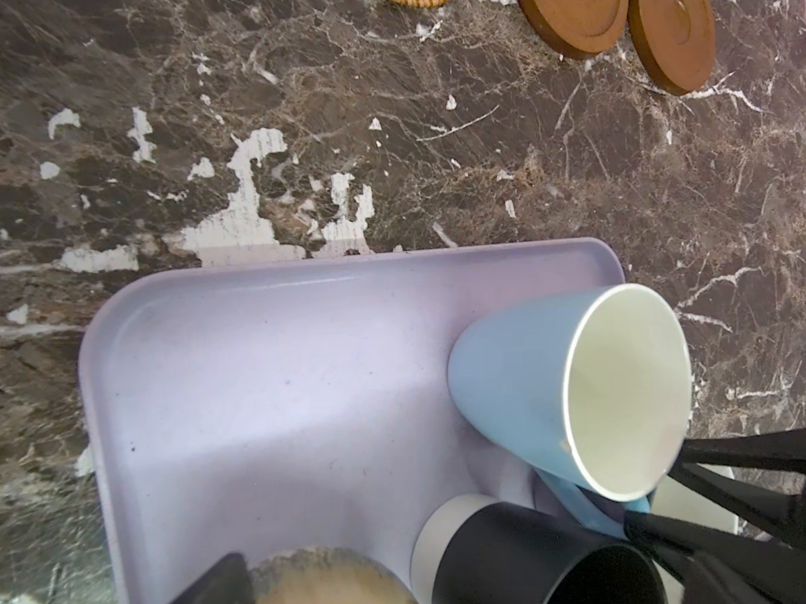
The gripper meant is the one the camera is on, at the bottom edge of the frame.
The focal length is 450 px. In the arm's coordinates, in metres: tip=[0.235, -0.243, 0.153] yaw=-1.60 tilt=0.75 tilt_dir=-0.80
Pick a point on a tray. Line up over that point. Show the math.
Tray: at (276, 427)
Spot straight below the gripper: (291, 450)
Error right in the picture ≈ -0.007 m
Error up in the picture ≈ 0.011 m
Picture right, in the arm's axes = (cos(yaw), sin(yaw)) = (cos(-1.60), sin(-1.60)) = (-0.029, -1.000)
Picture up, in the arm's axes = (-sin(yaw), cos(yaw)) = (1.000, -0.029)
Move = error right × picture right + error up × picture up = -0.007 × (-0.029, -1.000) + 0.011 × (1.000, -0.029) = (0.011, 0.007) m
Goal = tip + move = (0.235, -0.243) + (0.011, 0.007) = (0.246, -0.236) m
Distance to move = √(0.011² + 0.007²) = 0.013 m
Lined up before the move (within 0.02 m)? 0.013 < 0.02, so yes
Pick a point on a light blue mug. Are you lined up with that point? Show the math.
Light blue mug: at (527, 360)
Spot straight below the gripper: (291, 450)
Error right in the picture ≈ 0.075 m
Error up in the picture ≈ 0.040 m
Picture right, in the arm's axes = (cos(yaw), sin(yaw)) = (cos(-1.60), sin(-1.60)) = (-0.029, -1.000)
Picture up, in the arm's axes = (-sin(yaw), cos(yaw)) = (1.000, -0.029)
Move = error right × picture right + error up × picture up = 0.075 × (-0.029, -1.000) + 0.040 × (1.000, -0.029) = (0.038, -0.076) m
Goal = tip + move = (0.235, -0.243) + (0.038, -0.076) = (0.273, -0.319) m
Distance to move = √(0.038² + (-0.076)²) = 0.085 m
Lined up (within 0.02 m)? 0.085 ≥ 0.02, so no
